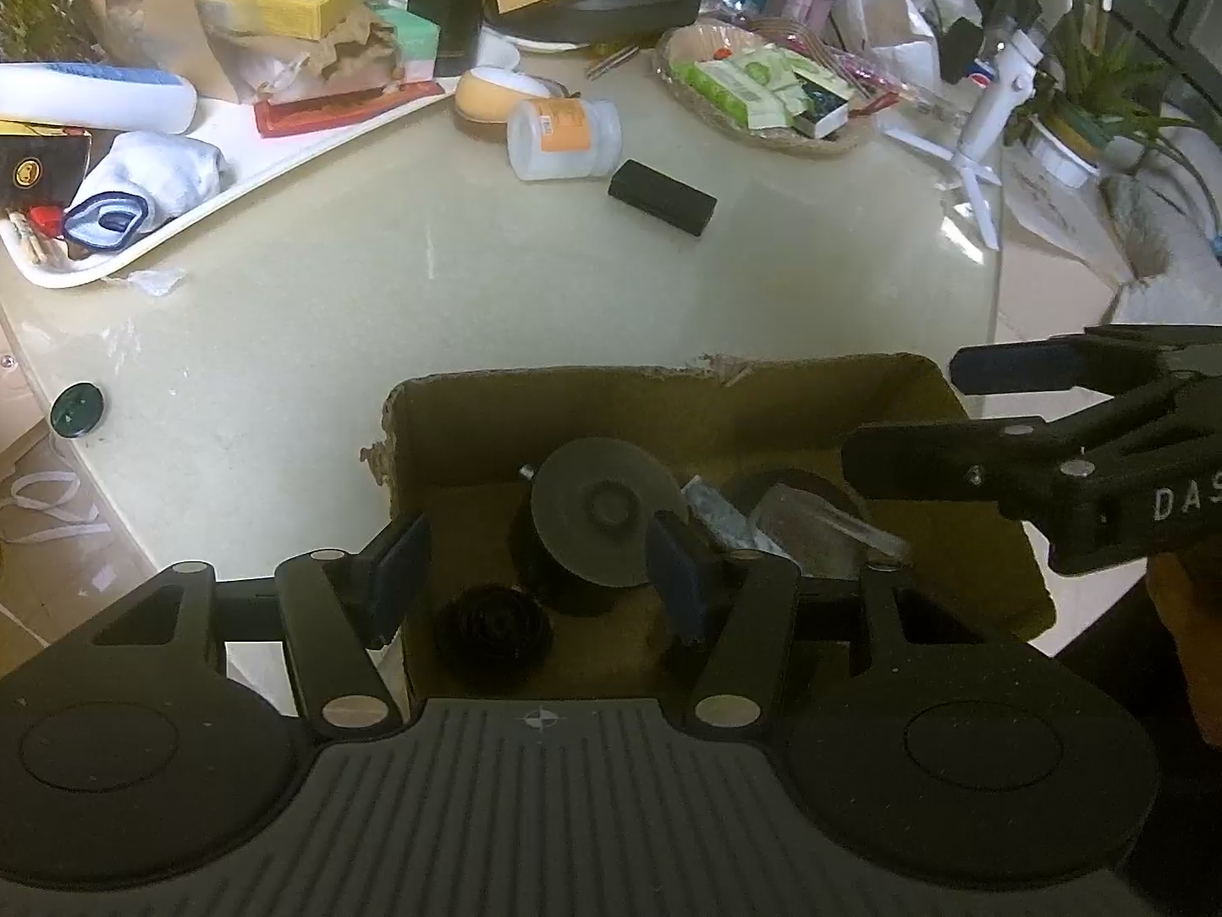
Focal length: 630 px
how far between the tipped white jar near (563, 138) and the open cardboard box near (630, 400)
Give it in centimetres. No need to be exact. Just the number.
21
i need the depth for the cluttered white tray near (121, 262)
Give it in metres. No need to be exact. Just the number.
0.28
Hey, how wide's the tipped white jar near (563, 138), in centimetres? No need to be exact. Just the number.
7
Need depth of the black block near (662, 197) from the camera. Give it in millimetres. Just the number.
390
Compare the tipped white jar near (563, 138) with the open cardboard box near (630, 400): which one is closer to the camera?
open cardboard box
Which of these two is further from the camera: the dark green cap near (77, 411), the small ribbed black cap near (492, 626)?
dark green cap
